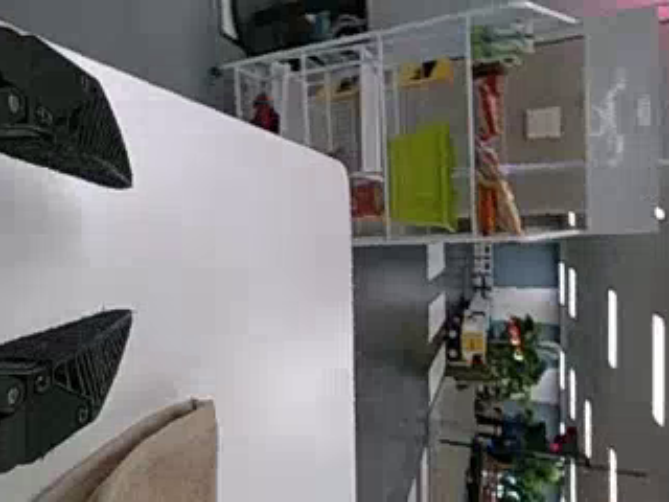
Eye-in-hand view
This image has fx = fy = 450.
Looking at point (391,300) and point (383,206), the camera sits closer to point (383,206).
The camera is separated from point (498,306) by 12.72 metres.
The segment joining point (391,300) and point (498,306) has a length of 8.98 metres.
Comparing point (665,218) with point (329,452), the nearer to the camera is point (329,452).
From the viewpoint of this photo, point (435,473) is 7.13 metres away.
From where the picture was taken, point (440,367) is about 8.01 metres away.
